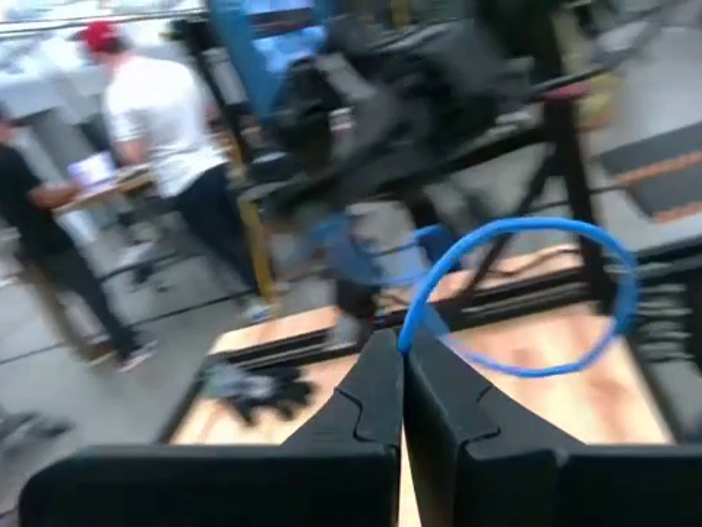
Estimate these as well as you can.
Roughly how much farther back than the spot at x=481, y=126 is the spot at x=455, y=309? Tell me briefly. Roughly 45.6 cm farther from the camera.
Roughly how much farther back than the spot at x=205, y=413 is the spot at x=515, y=145? Tell me briefly. 15.1 cm farther.
Which one is less deep in the scene, the spot at x=265, y=417 or the spot at x=389, y=419? Tell me briefly. The spot at x=389, y=419 is nearer.
Can you tell how far the spot at x=304, y=322 is from the camera? Tell me briefly. I'd say 97.0 cm.
How long would a straight line from the spot at x=455, y=309 to the spot at x=481, y=126 be? Tell me briefly. approx 49.0 cm
